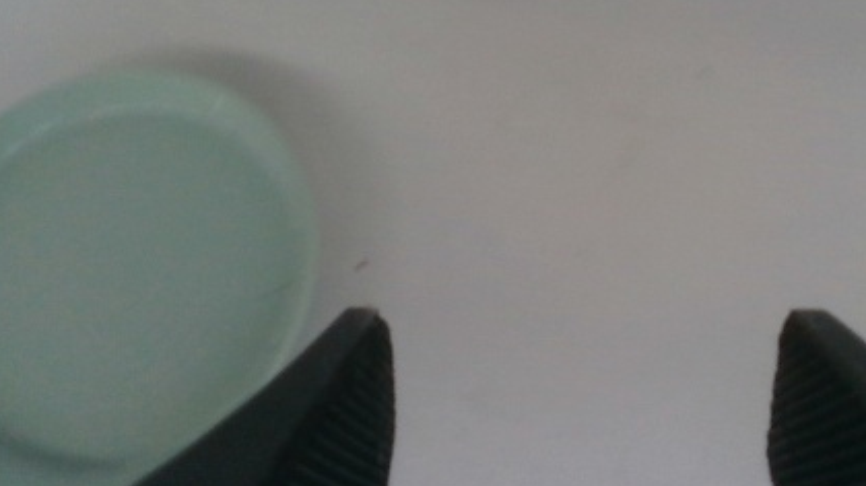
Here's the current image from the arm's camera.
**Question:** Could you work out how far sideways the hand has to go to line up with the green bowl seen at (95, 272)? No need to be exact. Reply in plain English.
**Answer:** The TCP must translate sideways to align with the green bowl seen at (95, 272), by 0.21 metres left.

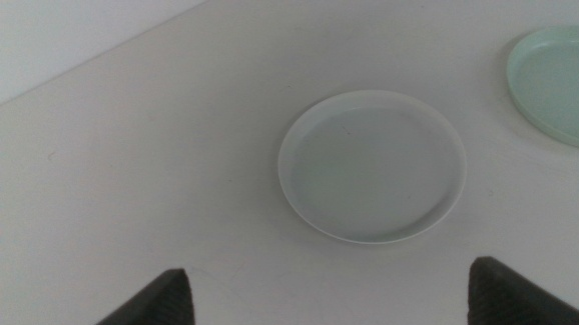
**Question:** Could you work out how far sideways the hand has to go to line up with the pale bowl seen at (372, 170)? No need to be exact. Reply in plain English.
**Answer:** The TCP must translate sideways to align with the pale bowl seen at (372, 170), by 0.05 metres right.

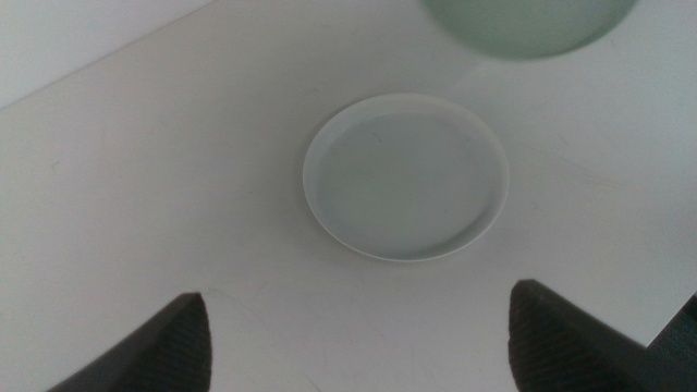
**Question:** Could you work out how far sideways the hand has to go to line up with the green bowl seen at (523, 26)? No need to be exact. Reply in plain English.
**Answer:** The TCP must translate sideways to align with the green bowl seen at (523, 26), by 0.13 metres right.

